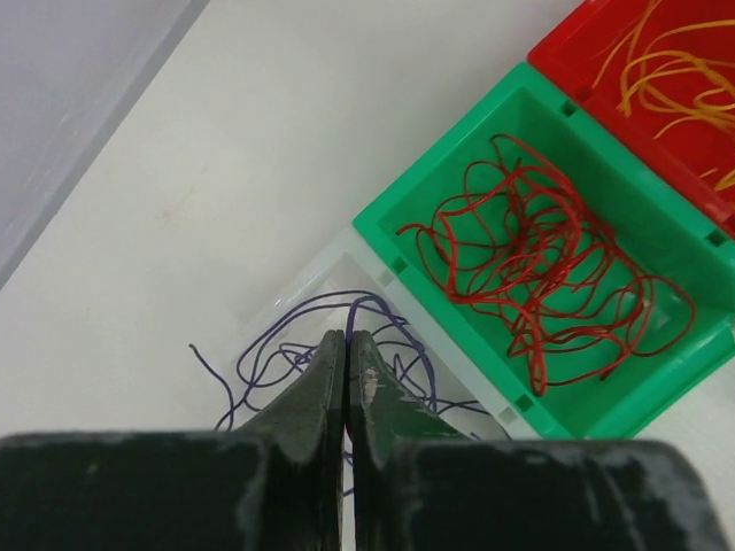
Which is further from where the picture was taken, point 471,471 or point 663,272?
point 663,272

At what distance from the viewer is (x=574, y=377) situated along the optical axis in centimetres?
29.6

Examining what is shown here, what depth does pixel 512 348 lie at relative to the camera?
0.978 feet

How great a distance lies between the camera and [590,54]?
27.5 centimetres

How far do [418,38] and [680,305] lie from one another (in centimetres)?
23.8

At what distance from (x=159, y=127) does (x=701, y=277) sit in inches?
14.92

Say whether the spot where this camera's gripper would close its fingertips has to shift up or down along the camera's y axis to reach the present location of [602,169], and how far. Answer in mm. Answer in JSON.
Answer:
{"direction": "up", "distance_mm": 71}

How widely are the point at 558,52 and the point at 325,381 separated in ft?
0.729

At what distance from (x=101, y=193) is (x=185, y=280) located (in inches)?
4.31

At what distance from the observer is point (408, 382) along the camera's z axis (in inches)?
12.52

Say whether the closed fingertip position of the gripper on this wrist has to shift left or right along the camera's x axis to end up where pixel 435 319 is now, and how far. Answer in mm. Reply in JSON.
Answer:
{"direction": "right", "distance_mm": 39}

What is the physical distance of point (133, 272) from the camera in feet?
1.256

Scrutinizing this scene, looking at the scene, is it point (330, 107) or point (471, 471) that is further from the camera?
point (330, 107)

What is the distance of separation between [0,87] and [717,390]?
1.627ft

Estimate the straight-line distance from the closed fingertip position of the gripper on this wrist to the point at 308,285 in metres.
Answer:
0.123

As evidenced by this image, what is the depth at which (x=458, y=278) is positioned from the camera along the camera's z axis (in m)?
0.314

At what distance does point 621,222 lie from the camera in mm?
268

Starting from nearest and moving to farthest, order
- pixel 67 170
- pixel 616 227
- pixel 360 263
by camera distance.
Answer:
pixel 360 263
pixel 616 227
pixel 67 170

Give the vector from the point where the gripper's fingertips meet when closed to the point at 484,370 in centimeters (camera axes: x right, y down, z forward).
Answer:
(6.1, 2.6, 8.9)

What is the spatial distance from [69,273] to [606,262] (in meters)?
0.399

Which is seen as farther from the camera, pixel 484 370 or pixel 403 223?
pixel 403 223

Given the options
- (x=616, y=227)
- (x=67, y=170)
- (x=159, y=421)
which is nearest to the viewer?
(x=616, y=227)

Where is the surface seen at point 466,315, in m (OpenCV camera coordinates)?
(0.062, 0.025, 0.311)

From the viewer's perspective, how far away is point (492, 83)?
331 mm

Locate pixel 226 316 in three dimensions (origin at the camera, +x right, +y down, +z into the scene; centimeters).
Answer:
(-10.3, 3.0, 36.0)

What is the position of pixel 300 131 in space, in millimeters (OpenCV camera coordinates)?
(-49, -105, 360)

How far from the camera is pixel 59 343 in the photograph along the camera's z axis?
0.393m
